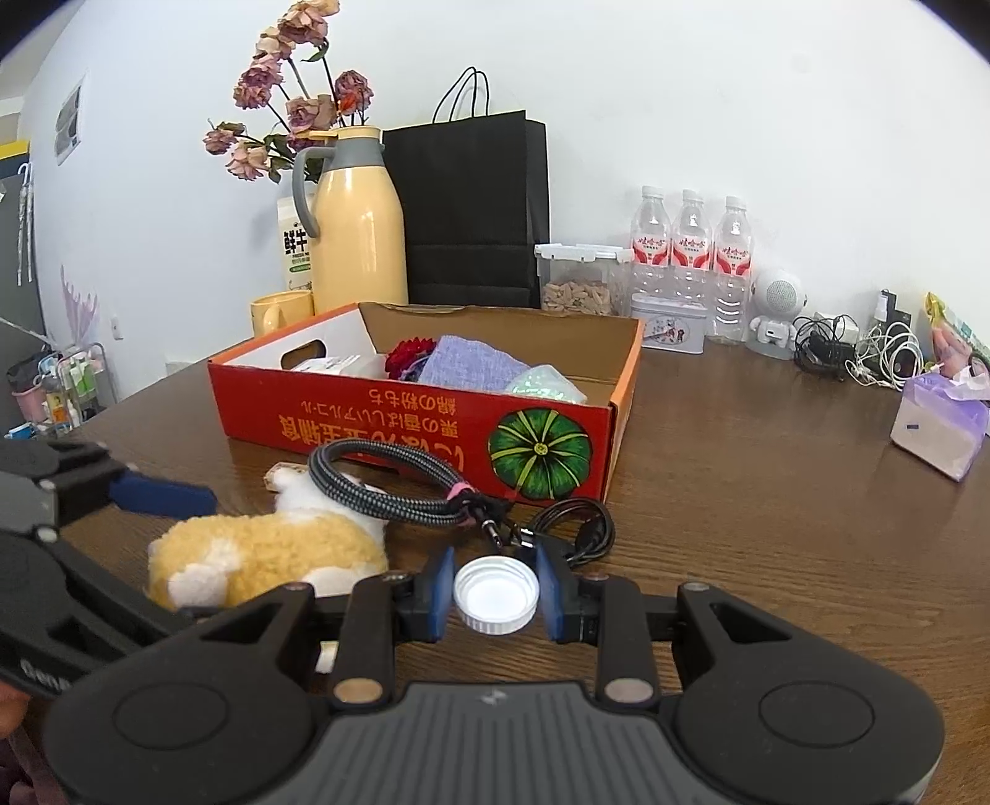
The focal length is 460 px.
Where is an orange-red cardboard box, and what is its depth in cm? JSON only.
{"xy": [520, 448], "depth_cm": 25.8}
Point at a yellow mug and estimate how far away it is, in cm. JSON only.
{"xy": [273, 311], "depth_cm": 54.8}
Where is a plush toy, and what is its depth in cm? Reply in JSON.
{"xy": [218, 560], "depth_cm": 14.1}
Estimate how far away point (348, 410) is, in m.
0.29
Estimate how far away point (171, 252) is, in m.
1.00
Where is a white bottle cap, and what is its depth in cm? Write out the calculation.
Pixel: (496, 594)
Opposite edges: (496, 555), (496, 635)
Size in pixels = 635 - 555 = 80 px
Actual size ≈ 2.3 cm
Depth = focal length · actual size / size in pixels = 460 · 2.3 / 80 = 13.2 cm
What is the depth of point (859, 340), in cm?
51.5
